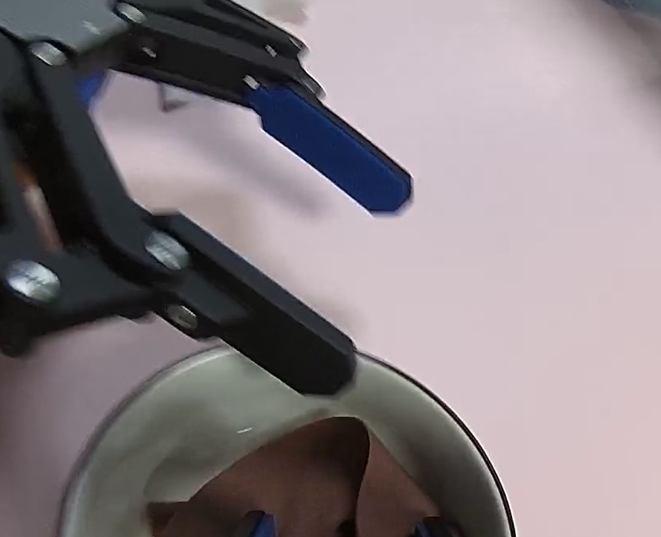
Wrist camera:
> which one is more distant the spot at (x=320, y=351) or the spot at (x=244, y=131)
the spot at (x=244, y=131)
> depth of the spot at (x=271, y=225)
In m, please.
0.265 m
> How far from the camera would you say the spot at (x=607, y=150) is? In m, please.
0.344 m
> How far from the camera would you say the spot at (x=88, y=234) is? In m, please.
0.122 m
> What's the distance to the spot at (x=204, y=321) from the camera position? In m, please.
0.132 m
